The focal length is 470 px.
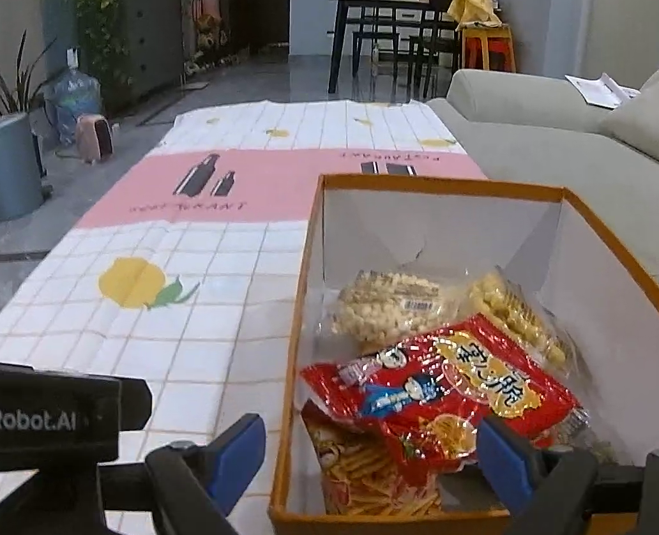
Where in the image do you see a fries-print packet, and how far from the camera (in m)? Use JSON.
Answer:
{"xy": [374, 473], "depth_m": 0.230}

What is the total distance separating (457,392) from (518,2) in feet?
10.46

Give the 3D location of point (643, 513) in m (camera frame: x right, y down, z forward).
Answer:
(0.051, 0.039, 0.058)

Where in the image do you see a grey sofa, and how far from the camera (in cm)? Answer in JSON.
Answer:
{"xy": [604, 166], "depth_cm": 79.1}

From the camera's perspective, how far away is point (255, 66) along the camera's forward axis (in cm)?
454.5

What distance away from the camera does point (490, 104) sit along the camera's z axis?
1.12 m

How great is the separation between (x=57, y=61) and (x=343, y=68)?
96.68 inches

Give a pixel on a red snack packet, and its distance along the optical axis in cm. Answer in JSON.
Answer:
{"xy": [444, 384], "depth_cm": 24.8}

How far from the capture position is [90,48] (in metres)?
2.64

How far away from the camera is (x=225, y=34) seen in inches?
193.16

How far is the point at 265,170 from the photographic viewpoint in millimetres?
739

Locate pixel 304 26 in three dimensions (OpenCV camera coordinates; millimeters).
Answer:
(-306, -2597, 4719)

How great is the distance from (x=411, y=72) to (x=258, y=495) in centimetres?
408.1

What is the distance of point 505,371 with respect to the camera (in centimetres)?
26.1

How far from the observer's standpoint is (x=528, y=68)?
2.55 meters

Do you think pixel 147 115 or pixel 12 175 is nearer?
pixel 12 175

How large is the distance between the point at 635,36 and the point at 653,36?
0.411 ft

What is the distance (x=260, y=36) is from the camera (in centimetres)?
515.8

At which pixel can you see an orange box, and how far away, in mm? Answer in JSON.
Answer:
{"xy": [631, 344], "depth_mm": 308}

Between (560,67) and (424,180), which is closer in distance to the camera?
(424,180)

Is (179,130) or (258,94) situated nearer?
(179,130)
